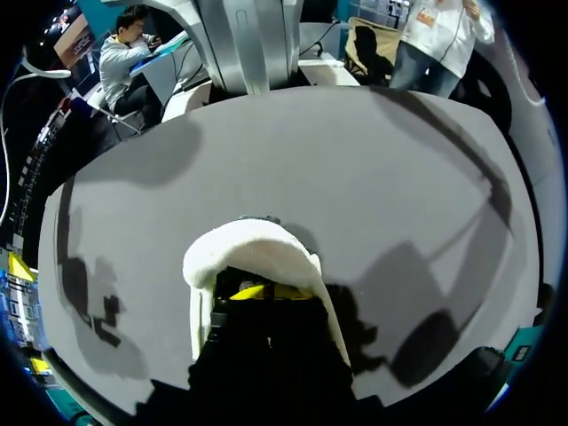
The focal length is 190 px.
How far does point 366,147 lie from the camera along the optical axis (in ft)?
0.689

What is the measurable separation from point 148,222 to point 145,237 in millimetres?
20

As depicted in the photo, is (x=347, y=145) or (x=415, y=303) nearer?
(x=415, y=303)

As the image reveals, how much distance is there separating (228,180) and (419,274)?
0.787 ft

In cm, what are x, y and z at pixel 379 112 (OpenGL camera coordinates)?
(16.0, 15.7, -23.3)

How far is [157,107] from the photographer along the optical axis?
2.889 ft

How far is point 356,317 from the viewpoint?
147 mm

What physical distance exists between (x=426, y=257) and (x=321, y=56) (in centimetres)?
99.0

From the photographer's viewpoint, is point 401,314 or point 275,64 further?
point 275,64

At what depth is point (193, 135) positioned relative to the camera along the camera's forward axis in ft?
0.795

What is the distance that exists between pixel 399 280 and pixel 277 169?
0.181 m

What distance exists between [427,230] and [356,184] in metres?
0.105

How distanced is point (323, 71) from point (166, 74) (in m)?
0.782

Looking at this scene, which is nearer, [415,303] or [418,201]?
[415,303]

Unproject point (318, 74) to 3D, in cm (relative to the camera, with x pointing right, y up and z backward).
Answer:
(16.6, 56.3, -60.7)

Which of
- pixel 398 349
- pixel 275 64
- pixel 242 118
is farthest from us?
pixel 275 64

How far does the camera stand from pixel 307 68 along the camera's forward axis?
63.3 centimetres

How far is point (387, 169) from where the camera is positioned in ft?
0.647

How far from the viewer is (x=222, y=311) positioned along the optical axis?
7.3 centimetres

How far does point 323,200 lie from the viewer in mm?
190

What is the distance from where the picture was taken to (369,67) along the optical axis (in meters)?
0.909

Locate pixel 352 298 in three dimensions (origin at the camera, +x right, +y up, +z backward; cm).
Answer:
(7.1, -8.1, -15.4)

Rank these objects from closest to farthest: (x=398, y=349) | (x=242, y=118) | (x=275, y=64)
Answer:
(x=398, y=349)
(x=242, y=118)
(x=275, y=64)
